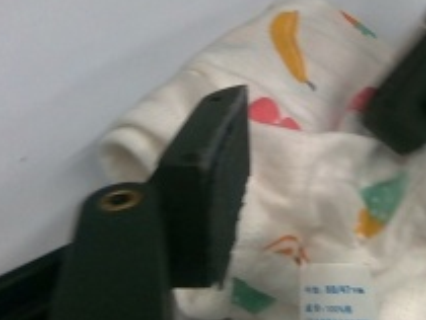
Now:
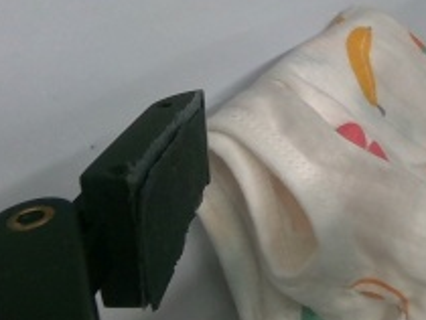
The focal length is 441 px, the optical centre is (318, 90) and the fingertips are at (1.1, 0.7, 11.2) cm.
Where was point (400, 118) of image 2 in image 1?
[332, 90]
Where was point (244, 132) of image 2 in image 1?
[148, 120]
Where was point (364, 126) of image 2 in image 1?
[279, 100]
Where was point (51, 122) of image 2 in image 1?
out of view
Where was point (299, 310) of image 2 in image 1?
[231, 282]
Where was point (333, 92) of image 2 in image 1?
[253, 74]
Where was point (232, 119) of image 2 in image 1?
[139, 111]
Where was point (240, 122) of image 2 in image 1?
[145, 112]
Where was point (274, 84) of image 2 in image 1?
[188, 73]
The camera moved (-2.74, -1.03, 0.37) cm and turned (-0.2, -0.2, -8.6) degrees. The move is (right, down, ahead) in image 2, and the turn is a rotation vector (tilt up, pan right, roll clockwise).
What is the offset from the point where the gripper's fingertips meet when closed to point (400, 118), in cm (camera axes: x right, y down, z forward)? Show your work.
In image 1: (332, 90)
Lens distortion: small
Corrected for the turn = (332, 90) rotated by (0.2, 0.2, 8.6) degrees = (333, 91)
Disparity in x = 333 − 400 = -67 px
Pixels from centre = 333 − 318 = 15 px
Depth = (focal length × move right − pixels from centre × move ahead) ÷ disparity = (441 × (-2.74) − 15 × 0.37) ÷ (-67) = (-1208.34 − 5.55) ÷ (-67) = -1213.89 ÷ (-67) = 18.1 cm
Right of the camera = (x − centre x) × depth ÷ focal length = (400 − 318) × 18.1 ÷ 441 = 3.4 cm
Down from the camera = (y − centre y) × depth ÷ focal length = (118 − 90) × 18.1 ÷ 441 = 1.1 cm
From the fingertips = (right, down, depth) − fingertips = (3.4, 1.1, 18.1) − (1.1, 0.7, 11.2) = (2.3, 0.4, 6.9) cm
Would the fingertips close on that exact spot? no
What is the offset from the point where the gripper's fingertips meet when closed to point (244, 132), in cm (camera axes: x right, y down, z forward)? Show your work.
In image 1: (148, 120)
Lens distortion: small
Corrected for the turn = (148, 120) rotated by (0.2, 0.2, 8.6) degrees = (147, 93)
Disparity in x = 147 − 244 = -97 px
Pixels from centre = 147 − 318 = -171 px
Depth = (focal length × move right − pixels from centre × move ahead) ÷ disparity = (441 × (-2.74) − (-171) × 0.37) ÷ (-97) = (-1208.34 − (-63.27)) ÷ (-97) = -1145.07 ÷ (-97) = 11.8 cm
Right of the camera = (x − centre x) × depth ÷ focal length = (244 − 318) × 11.8 ÷ 441 = -2.0 cm
Down from the camera = (y − centre y) × depth ÷ focal length = (132 − 90) × 11.8 ÷ 441 = 1.1 cm
From the fingertips = (right, down, depth) − fingertips = (-2.0, 1.1, 11.8) − (1.1, 0.7, 11.2) = (-3.1, 0.4, 0.6) cm
Would the fingertips close on that exact spot? maybe
